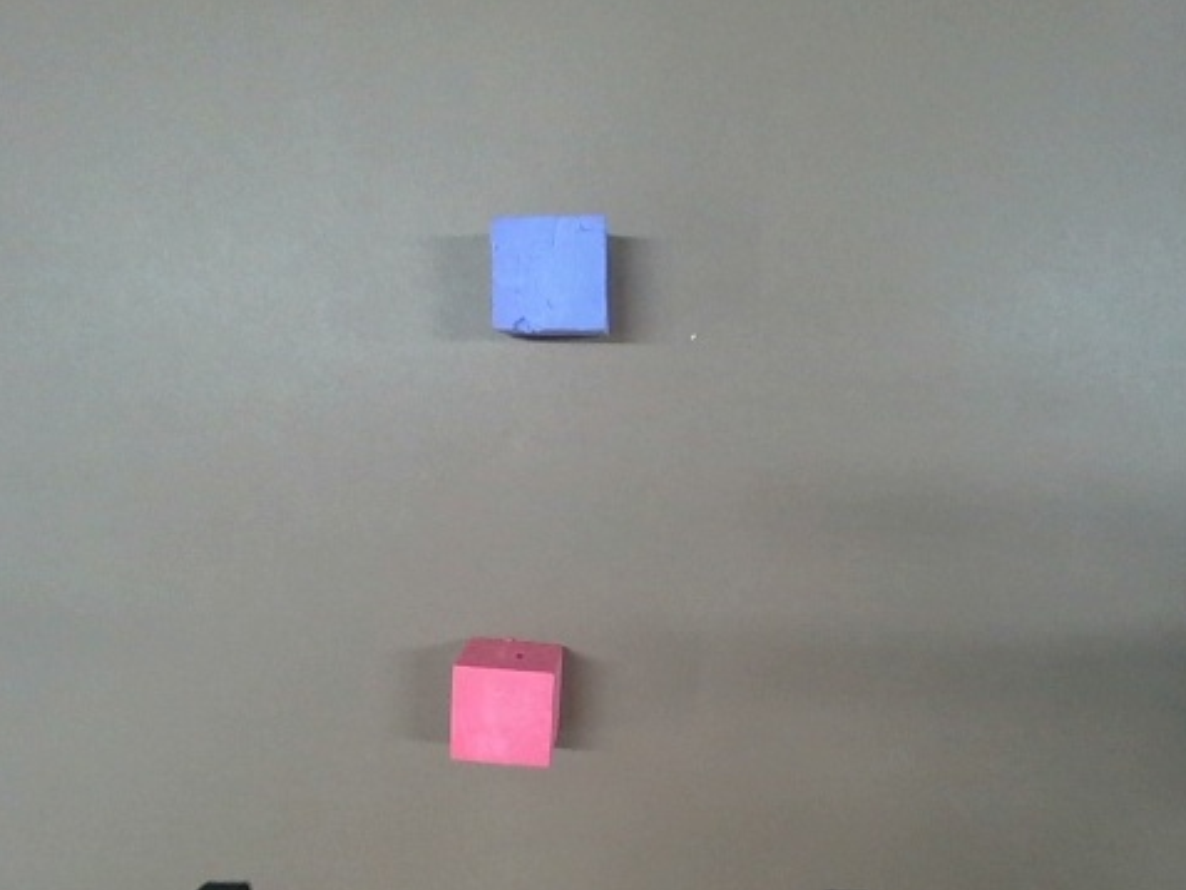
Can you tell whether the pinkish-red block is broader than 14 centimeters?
no
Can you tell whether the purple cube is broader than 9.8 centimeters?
no
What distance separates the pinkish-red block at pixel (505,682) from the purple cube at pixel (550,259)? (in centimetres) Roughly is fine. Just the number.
24
